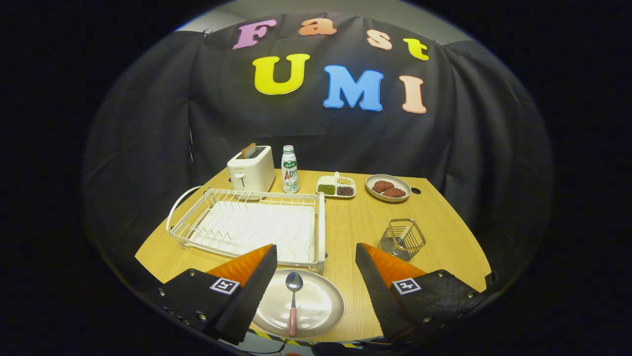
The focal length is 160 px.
<question>Depth check: is the spot at pixel (312, 88) in front of the spot at pixel (386, 218) from the camera's point of view? (Y/N)</question>
<answer>N</answer>
<question>Roughly how far is the spot at pixel (386, 218) from the spot at pixel (294, 221) in the actual scene?</question>
<answer>0.283 m</answer>
<question>Do you think the spot at pixel (210, 262) or the spot at pixel (213, 160) is closer to the camera?</question>
<answer>the spot at pixel (210, 262)</answer>
<question>Which object lies further away from the lens, the spot at pixel (357, 193) or the spot at pixel (294, 221)?</question>
<answer>the spot at pixel (357, 193)</answer>
<question>Find the distance between the spot at pixel (426, 252) and the camera.</question>
<answer>0.324 m</answer>
<question>How long would a straight line from the spot at pixel (312, 88) to the spot at pixel (357, 193) be?</question>
<answer>0.643 m</answer>
<question>I need the actual distance from the spot at pixel (210, 262) to the spot at pixel (213, 160), not the on-screen one.</question>
<answer>0.789 m</answer>
